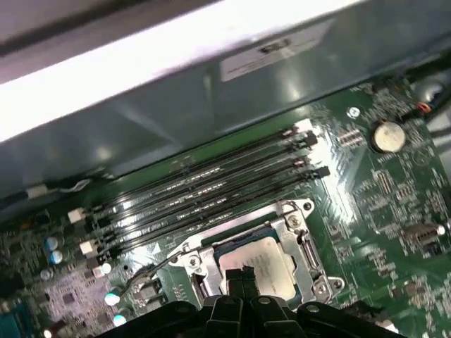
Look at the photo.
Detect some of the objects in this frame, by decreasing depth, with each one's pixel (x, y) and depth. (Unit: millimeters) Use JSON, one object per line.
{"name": "green motherboard", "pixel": [378, 186], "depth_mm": 186}
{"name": "coin cell battery", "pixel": [388, 136], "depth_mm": 180}
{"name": "metal CPU socket", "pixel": [275, 240], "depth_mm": 179}

